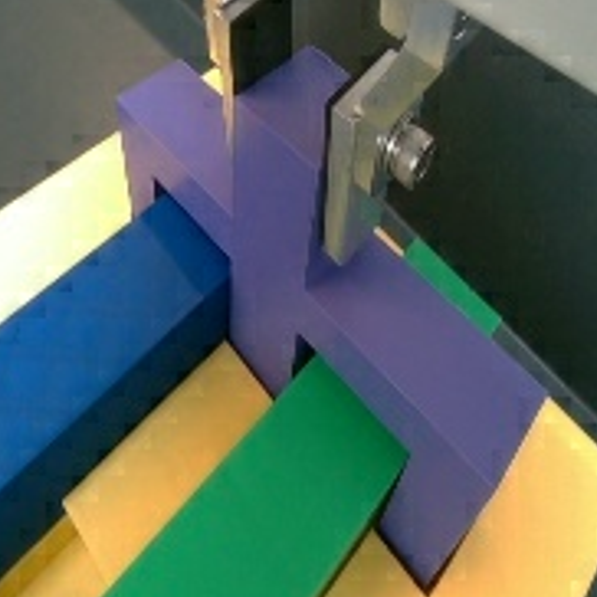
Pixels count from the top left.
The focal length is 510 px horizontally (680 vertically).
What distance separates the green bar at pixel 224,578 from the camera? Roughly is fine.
5 in
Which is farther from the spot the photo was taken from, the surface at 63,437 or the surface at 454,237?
The surface at 454,237
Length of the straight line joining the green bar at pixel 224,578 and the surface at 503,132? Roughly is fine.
8 in
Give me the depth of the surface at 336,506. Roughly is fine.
6 in
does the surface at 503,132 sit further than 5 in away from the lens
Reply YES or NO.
YES
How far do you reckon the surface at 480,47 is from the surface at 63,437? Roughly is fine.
9 in
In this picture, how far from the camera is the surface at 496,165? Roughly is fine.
10 in
